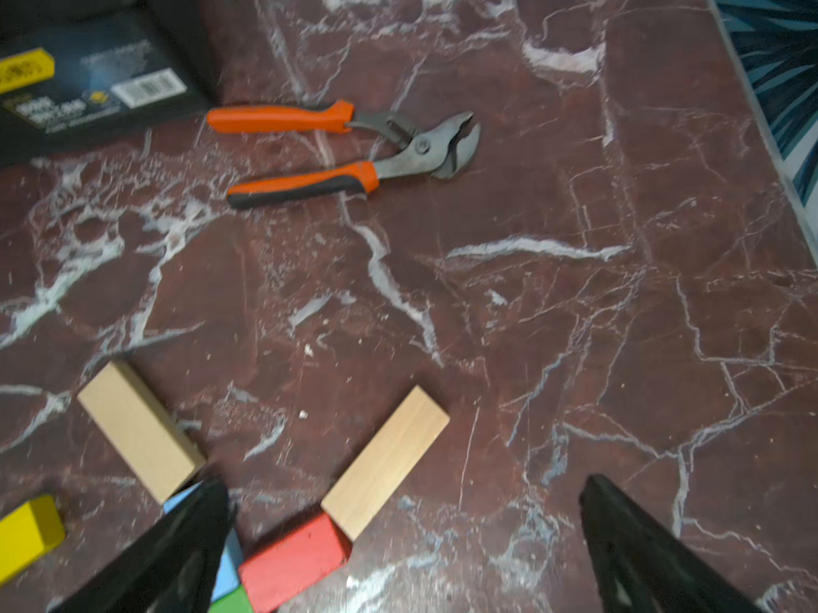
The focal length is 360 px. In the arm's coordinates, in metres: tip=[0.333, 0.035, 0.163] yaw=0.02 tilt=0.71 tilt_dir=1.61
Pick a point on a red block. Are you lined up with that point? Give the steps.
Red block: pixel (310, 554)
Spot straight below the gripper: (409, 430)
Error right in the picture ≈ -0.059 m
Error up in the picture ≈ -0.067 m
Picture right, in the arm's axes = (cos(yaw), sin(yaw)) = (cos(0.02), sin(0.02)) = (1.000, 0.020)
Picture up, in the arm's axes = (-sin(yaw), cos(yaw)) = (-0.020, 1.000)
Move = error right × picture right + error up × picture up = -0.059 × (1.000, 0.020) + (-0.067) × (-0.020, 1.000) = (-0.058, -0.068) m
Target = tip + move = (0.333, 0.035) + (-0.058, -0.068) = (0.275, -0.033) m
Length of the move = √((-0.058)² + (-0.068)²) = 0.089 m
Lined up (within 0.02 m)? 0.089 ≥ 0.02, so no
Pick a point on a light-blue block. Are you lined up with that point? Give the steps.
Light-blue block: pixel (228, 580)
Spot straight below the gripper: (409, 430)
Error right in the picture ≈ -0.108 m
Error up in the picture ≈ -0.081 m
Picture right, in the arm's axes = (cos(yaw), sin(yaw)) = (cos(0.02), sin(0.02)) = (1.000, 0.020)
Picture up, in the arm's axes = (-sin(yaw), cos(yaw)) = (-0.020, 1.000)
Move = error right × picture right + error up × picture up = -0.108 × (1.000, 0.020) + (-0.081) × (-0.020, 1.000) = (-0.106, -0.083) m
Target = tip + move = (0.333, 0.035) + (-0.106, -0.083) = (0.227, -0.048) m
Length of the move = √((-0.106)² + (-0.083)²) = 0.135 m
Lined up (within 0.02 m)? 0.135 ≥ 0.02, so no
